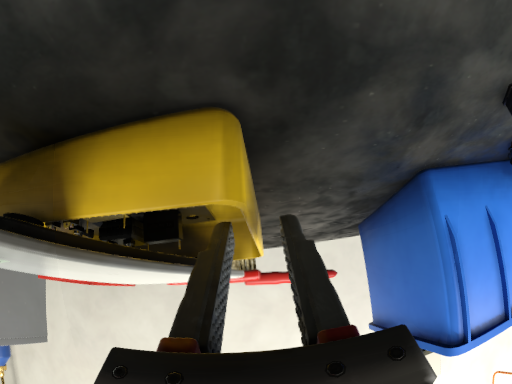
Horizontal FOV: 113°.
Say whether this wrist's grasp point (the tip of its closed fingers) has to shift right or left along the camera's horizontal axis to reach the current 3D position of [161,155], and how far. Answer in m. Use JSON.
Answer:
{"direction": "left", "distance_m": 0.037}

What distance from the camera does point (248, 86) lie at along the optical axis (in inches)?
3.82

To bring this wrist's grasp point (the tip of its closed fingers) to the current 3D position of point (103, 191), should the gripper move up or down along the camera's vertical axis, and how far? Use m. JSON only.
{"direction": "up", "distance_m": 0.025}

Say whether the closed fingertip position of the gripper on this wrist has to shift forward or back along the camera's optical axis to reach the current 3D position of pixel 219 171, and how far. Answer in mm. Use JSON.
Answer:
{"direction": "back", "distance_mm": 76}

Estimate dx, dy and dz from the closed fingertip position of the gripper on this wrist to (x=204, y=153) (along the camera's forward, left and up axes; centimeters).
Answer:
(-7.3, 1.9, 3.9)

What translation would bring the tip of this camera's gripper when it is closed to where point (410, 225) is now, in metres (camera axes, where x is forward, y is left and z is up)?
(0.047, -0.146, -0.007)

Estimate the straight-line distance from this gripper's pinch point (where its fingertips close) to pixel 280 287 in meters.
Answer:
0.81

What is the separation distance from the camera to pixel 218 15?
6.5cm

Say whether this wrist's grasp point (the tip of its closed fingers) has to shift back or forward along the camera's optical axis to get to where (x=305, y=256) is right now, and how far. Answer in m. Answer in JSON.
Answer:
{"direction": "back", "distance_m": 0.055}

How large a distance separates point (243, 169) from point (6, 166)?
14.6 cm

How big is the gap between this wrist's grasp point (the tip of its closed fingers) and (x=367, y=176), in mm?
103

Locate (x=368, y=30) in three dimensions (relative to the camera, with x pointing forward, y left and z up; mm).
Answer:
(72, -39, 56)

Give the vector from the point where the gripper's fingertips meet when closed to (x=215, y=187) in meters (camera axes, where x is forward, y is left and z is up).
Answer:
(-0.078, 0.014, 0.026)

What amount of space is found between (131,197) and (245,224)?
0.17 m

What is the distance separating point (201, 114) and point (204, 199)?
0.120 ft

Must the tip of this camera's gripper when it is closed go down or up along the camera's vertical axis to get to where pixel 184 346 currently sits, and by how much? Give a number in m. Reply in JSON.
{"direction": "down", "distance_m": 0.021}

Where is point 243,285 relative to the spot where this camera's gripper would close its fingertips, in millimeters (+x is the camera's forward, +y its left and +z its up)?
(751, 47, -323)

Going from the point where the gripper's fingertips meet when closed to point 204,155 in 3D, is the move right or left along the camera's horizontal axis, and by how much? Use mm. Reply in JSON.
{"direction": "left", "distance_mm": 19}

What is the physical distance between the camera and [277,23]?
0.07 metres

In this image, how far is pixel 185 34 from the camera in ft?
0.23
